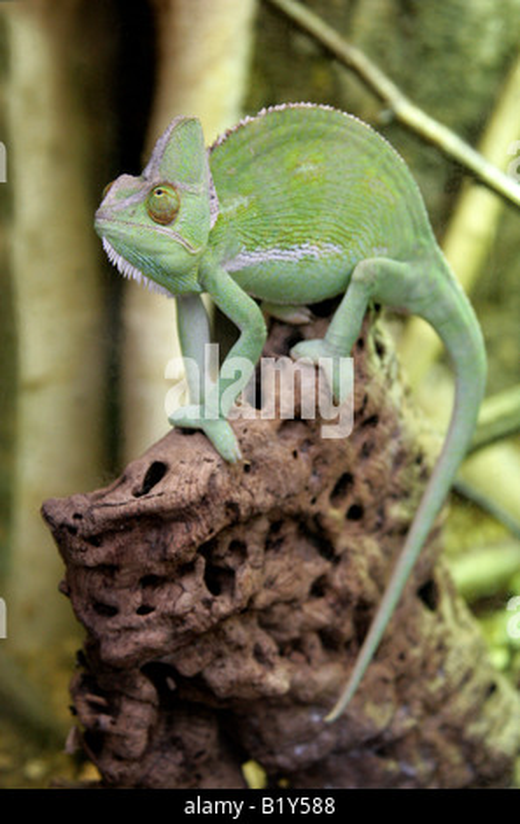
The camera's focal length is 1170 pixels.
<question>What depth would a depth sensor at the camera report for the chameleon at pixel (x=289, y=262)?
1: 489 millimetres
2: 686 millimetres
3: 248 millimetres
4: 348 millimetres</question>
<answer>1: 489 millimetres</answer>
